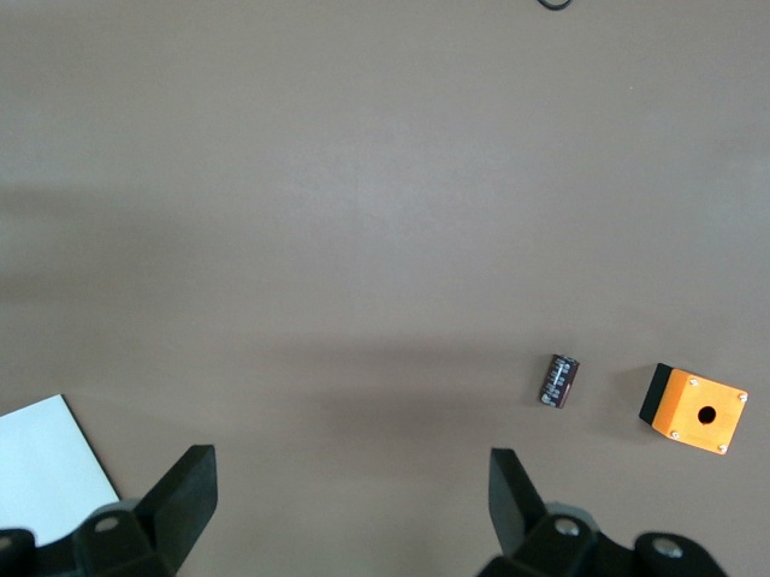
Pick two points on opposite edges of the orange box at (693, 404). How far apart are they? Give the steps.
Physical span ≈ 7.8 cm
Edges: (681, 441), (703, 377)
Span in pixels = √((703 − 681)² + (441 − 377)²) = 68 px
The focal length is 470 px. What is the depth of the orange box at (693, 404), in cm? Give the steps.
Depth = focal length × physical span ÷ span in pixels = 470 × 7.8 ÷ 68 = 53.9 cm
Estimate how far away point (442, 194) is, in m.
0.57
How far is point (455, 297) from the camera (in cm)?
58.2
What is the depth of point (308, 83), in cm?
56.3
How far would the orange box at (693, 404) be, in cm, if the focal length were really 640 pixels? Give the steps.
Depth = focal length × physical span ÷ span in pixels = 640 × 7.8 ÷ 68 = 73.4 cm
